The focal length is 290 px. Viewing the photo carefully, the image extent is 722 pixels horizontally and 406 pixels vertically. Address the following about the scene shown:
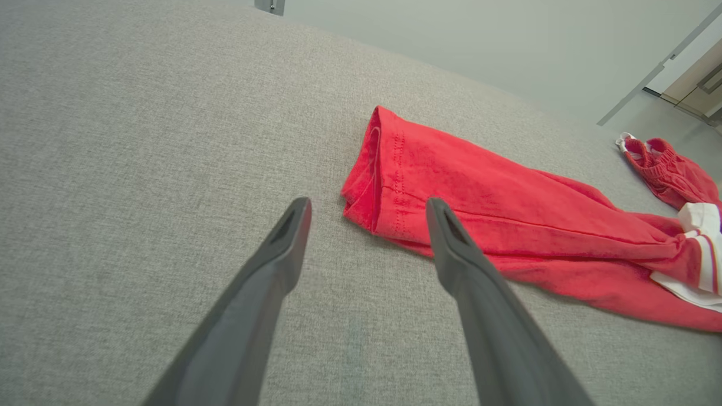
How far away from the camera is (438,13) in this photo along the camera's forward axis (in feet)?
2.036

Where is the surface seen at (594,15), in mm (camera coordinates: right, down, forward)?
(517, -415, 602)

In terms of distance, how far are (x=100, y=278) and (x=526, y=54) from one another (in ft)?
2.809

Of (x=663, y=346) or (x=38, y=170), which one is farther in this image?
(x=663, y=346)

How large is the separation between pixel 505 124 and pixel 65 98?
0.408 m

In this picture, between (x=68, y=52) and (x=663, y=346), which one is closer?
(x=68, y=52)

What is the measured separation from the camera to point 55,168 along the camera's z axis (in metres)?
0.154

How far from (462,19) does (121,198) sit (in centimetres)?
72.0

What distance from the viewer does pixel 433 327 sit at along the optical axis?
0.179 m

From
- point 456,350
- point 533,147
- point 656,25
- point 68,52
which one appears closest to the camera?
point 456,350

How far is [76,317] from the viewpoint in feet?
0.424

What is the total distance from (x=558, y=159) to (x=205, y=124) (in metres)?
0.365

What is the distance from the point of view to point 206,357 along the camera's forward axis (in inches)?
2.25

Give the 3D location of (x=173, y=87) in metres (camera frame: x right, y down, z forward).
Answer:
(-0.142, -0.087, 0.211)

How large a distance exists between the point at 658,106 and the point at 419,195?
11.157ft

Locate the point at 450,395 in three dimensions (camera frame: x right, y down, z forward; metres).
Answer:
(0.052, 0.111, 0.167)

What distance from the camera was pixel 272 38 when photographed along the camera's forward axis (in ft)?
0.995

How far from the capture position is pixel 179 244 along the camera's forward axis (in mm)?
156

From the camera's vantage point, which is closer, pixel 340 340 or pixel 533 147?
pixel 340 340

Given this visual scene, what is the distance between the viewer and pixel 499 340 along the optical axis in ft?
0.204

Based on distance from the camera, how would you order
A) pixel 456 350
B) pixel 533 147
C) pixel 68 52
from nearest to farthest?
1. pixel 456 350
2. pixel 68 52
3. pixel 533 147

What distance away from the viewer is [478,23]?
633 millimetres

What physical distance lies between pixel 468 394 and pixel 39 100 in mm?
328
